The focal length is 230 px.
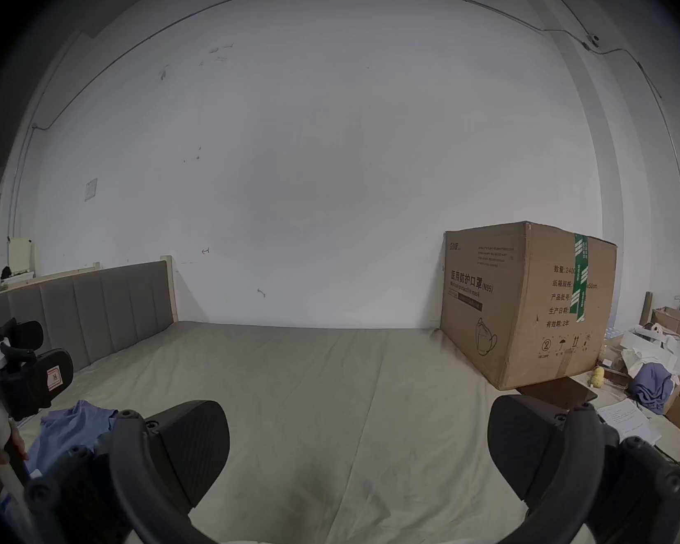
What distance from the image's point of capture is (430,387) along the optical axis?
0.59 metres

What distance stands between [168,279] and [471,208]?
5.618 ft

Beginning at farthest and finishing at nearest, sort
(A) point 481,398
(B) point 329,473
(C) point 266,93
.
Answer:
(C) point 266,93, (A) point 481,398, (B) point 329,473

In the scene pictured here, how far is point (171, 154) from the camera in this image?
1115 mm

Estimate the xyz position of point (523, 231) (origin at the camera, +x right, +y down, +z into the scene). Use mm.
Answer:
(482, -119, 491)

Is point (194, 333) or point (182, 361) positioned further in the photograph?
point (194, 333)

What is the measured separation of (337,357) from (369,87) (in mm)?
1346

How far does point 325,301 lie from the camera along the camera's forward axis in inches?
45.59

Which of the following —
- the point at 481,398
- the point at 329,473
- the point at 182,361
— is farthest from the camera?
the point at 182,361

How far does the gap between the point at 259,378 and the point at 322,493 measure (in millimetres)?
436

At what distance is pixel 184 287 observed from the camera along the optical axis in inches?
46.77

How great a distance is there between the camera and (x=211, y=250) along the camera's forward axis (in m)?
1.16

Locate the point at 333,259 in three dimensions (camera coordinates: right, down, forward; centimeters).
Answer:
(-3.1, -6.1, 113.5)

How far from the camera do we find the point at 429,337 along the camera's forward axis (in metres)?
0.98

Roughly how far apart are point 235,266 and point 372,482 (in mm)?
1130

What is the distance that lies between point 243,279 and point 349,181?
72.7 centimetres

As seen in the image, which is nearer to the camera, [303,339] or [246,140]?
[303,339]

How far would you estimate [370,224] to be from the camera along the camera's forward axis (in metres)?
1.11

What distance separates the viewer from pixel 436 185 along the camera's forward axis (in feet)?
3.50

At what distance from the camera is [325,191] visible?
1104 millimetres

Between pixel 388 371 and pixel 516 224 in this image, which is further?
pixel 388 371

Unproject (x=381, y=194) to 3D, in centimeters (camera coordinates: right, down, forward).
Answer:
(19.8, -38.1, 109.0)

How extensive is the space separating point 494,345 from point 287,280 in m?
0.95
